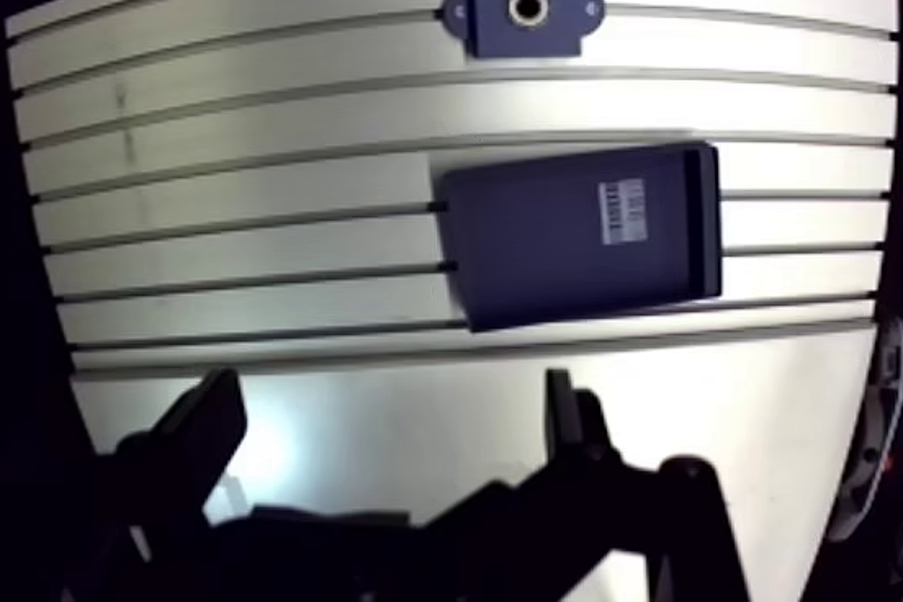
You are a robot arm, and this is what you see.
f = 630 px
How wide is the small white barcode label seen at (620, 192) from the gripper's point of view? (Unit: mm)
about 36 mm
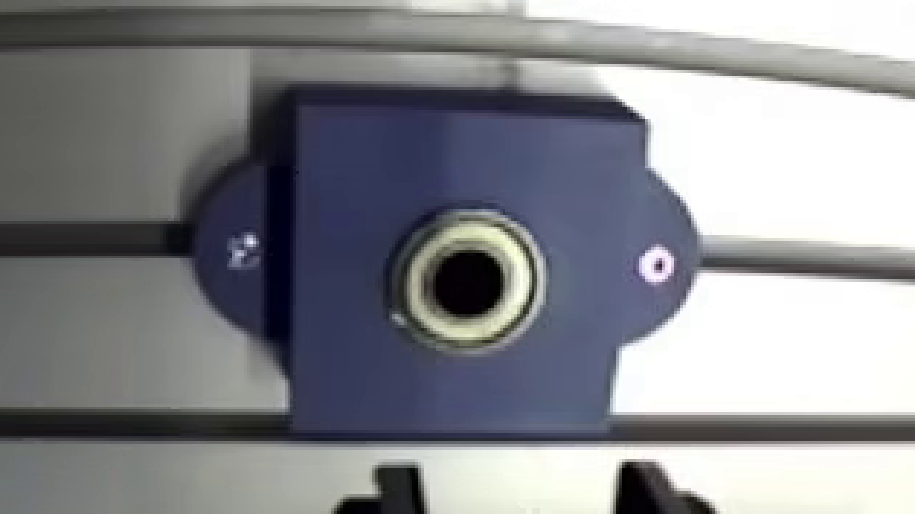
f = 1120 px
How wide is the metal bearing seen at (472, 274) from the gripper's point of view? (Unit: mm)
about 34 mm
